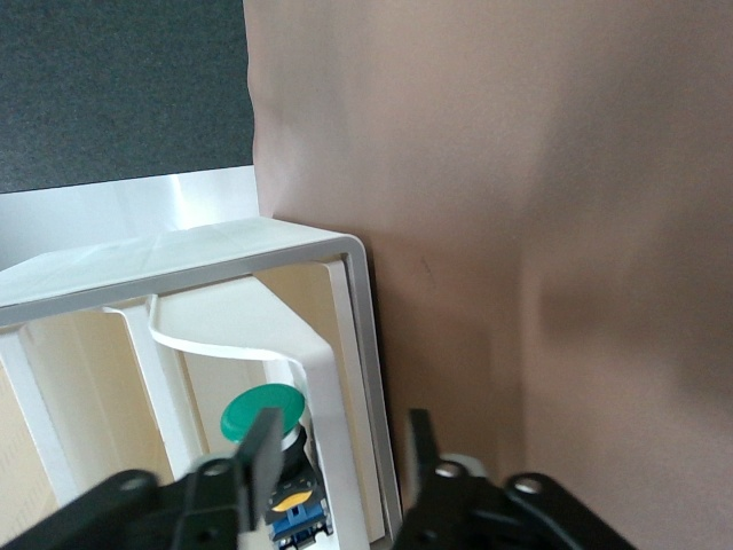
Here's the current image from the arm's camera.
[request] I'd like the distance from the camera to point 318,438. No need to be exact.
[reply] about 6 in
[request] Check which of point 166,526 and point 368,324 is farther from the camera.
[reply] point 368,324
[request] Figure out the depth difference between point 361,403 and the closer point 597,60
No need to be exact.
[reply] about 8 in
